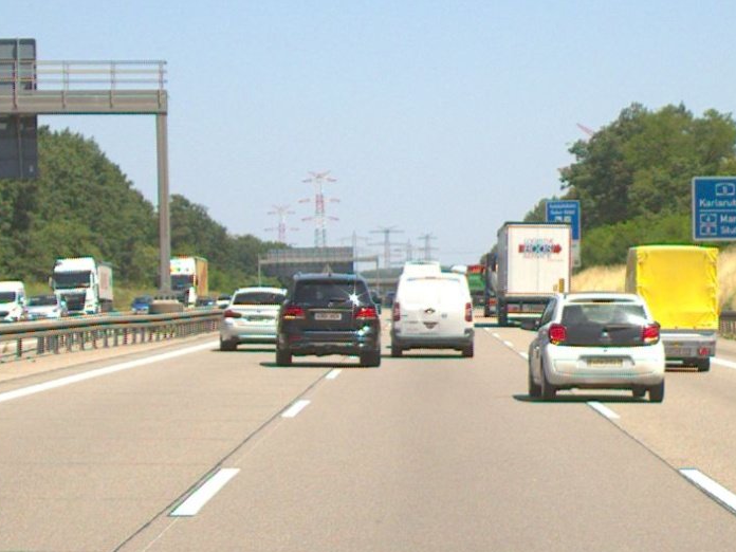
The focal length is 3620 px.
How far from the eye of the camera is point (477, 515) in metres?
23.0

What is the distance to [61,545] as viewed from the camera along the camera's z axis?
796 inches

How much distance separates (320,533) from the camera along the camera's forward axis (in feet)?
70.4

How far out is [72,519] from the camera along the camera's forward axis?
73.9ft

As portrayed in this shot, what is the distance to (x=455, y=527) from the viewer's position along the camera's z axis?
2178 centimetres

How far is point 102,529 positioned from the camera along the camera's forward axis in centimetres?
2146

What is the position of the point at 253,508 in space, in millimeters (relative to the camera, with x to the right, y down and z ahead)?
(-753, 1507, 23686)

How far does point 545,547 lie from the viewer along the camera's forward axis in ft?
67.0

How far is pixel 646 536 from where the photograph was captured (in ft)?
69.6

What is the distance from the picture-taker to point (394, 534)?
69.6ft
